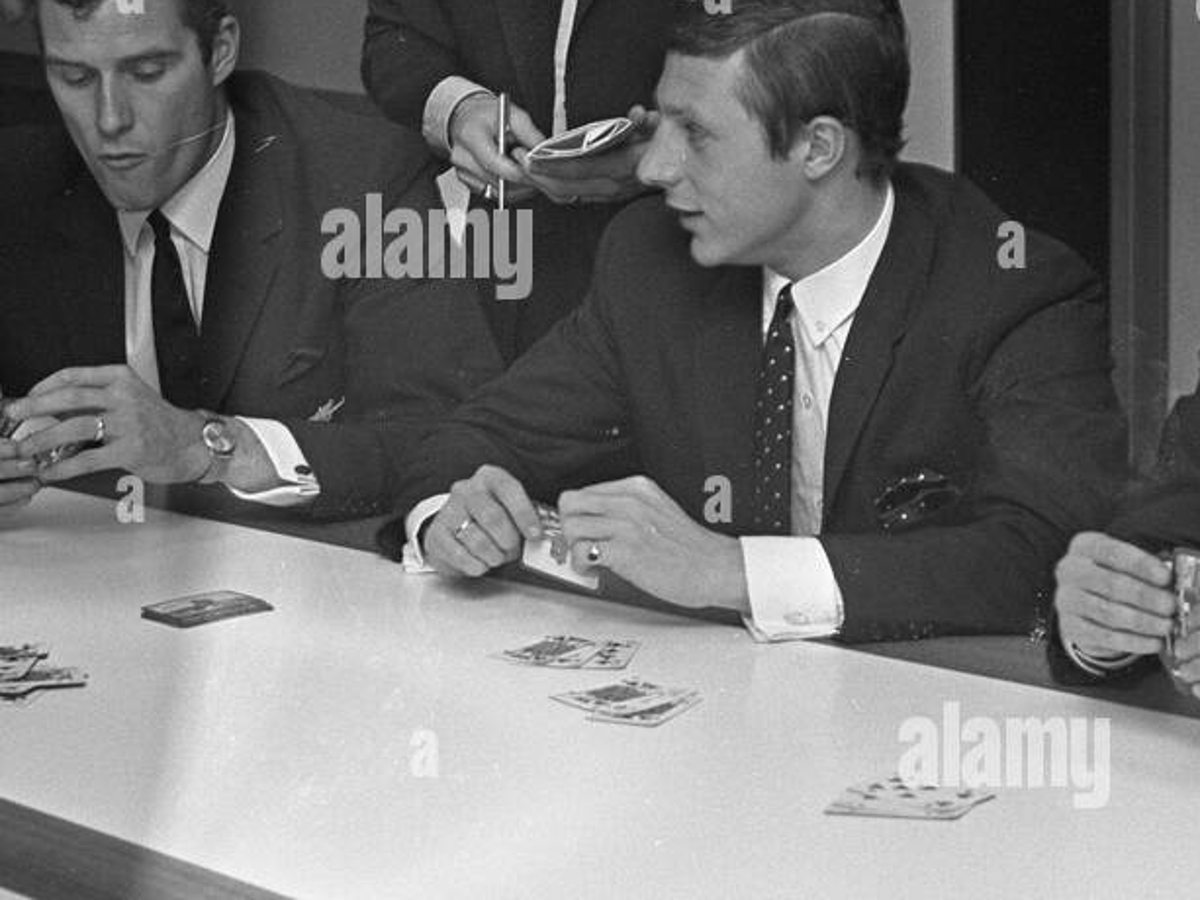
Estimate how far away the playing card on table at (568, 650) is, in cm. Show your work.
Edge pixels: (504, 651), (634, 656)
Actual span ≈ 11.9 cm
Apparent span = √((634 - 504)² + (656 - 651)²) = 130 px
Focal length ≈ 3090 px
Distance = focal length · actual span / apparent span = 3090 · 11.9 / 130 = 282.9 cm
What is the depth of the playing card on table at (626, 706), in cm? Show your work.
Edge pixels: (562, 693), (686, 710)
Actual span ≈ 10.9 cm
Apparent span = √((686 - 562)² + (710 - 693)²) = 125 px
Distance = focal length · actual span / apparent span = 3090 · 10.9 / 125 = 269.4 cm
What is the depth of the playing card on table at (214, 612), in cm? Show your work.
Edge pixels: (145, 620), (261, 597)
Actual span ≈ 11.4 cm
Apparent span = √((261 - 145)² + (620 - 597)²) = 118 px
Distance = focal length · actual span / apparent span = 3090 · 11.4 / 118 = 298.5 cm
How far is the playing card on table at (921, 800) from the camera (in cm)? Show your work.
Edge pixels: (836, 797), (986, 805)
Actual span ≈ 11.6 cm
Apparent span = √((986 - 836)² + (805 - 797)²) = 150 px
Distance = focal length · actual span / apparent span = 3090 · 11.6 / 150 = 239.0 cm
